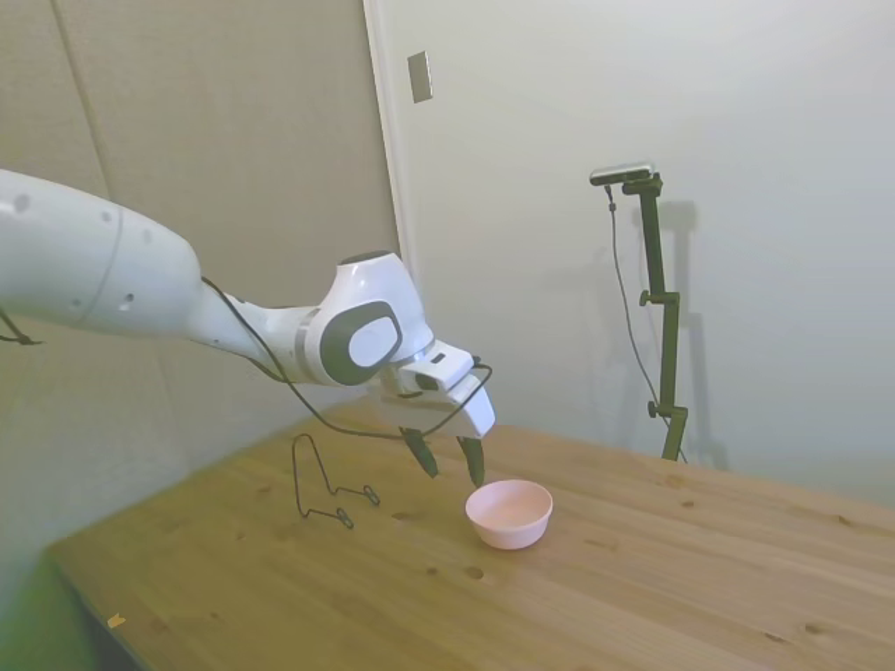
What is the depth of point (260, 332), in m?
0.65
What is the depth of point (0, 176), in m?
0.39
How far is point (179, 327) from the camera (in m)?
0.50
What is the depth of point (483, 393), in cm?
68.8
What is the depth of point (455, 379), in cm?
66.4
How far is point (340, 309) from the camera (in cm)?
61.1
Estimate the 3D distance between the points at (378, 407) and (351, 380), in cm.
19.5
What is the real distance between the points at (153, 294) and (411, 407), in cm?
37.7
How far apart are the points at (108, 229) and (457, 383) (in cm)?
39.9
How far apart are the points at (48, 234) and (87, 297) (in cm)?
5.2
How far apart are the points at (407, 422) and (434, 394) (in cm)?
10.6
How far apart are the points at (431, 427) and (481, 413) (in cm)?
9.1
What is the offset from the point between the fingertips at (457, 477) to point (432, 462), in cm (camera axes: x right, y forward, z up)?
-3.7, 2.0, 1.8
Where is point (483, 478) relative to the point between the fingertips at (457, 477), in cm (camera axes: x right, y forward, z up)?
3.4, -3.3, 0.7
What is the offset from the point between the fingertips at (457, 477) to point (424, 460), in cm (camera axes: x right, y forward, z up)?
-4.9, 1.1, 2.2
